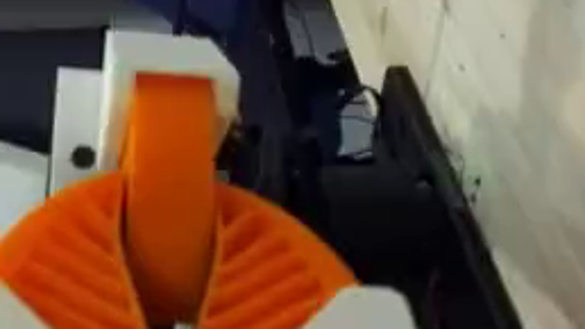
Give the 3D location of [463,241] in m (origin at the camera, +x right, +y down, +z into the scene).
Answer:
(0.076, 0.035, 0.399)

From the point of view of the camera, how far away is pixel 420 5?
470mm

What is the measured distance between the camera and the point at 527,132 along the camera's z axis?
0.361 metres

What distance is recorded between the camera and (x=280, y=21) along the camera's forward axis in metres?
0.881

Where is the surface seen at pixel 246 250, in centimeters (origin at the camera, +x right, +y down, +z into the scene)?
(-0.8, 1.5, 14.2)

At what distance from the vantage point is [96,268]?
0.132 meters

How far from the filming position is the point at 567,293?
0.340 metres

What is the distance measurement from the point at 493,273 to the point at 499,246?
0.041 feet

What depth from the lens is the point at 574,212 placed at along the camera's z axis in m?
0.330

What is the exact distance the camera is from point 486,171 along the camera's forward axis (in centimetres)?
40.2

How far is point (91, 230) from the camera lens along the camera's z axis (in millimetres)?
140

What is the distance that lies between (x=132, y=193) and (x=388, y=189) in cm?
28.5

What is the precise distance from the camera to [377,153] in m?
0.511

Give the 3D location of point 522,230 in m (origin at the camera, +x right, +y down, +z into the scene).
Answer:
(0.094, 0.027, 0.371)
